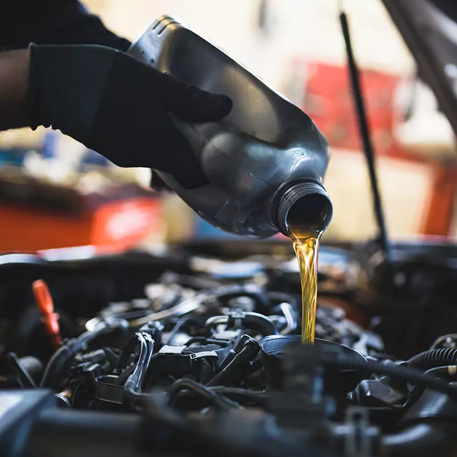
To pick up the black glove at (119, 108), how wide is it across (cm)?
9.3 cm.

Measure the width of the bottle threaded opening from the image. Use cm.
4.6 cm.

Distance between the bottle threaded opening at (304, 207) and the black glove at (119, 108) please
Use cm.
19.9 cm.

